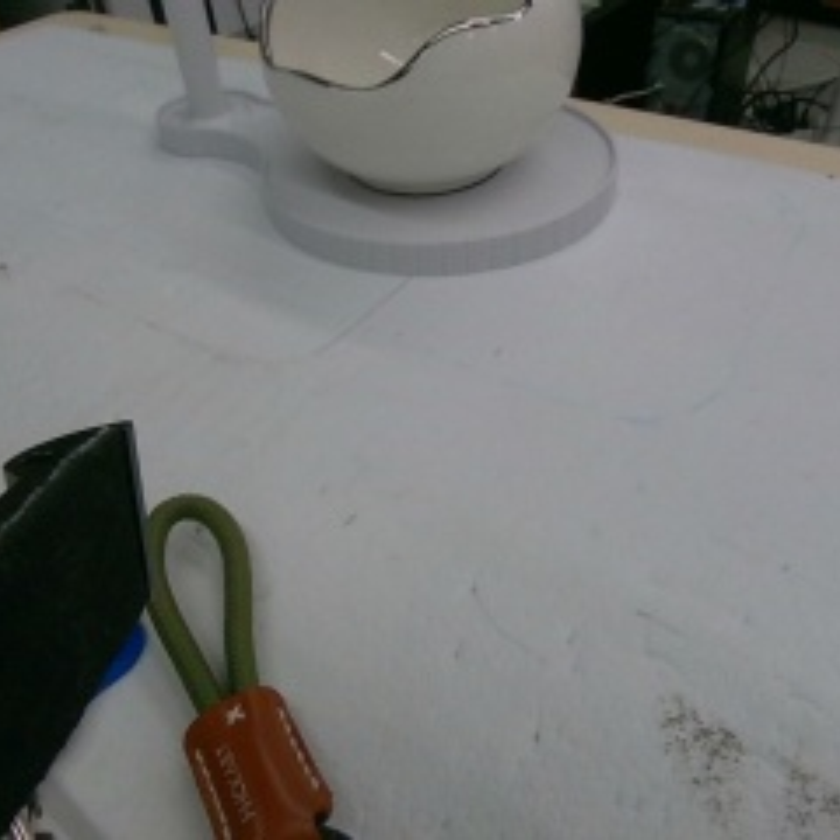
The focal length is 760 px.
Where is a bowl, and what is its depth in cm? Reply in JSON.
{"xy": [418, 85], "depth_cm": 27.3}
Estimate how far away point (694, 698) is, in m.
0.177
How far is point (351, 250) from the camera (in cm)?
31.4
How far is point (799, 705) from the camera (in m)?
0.175
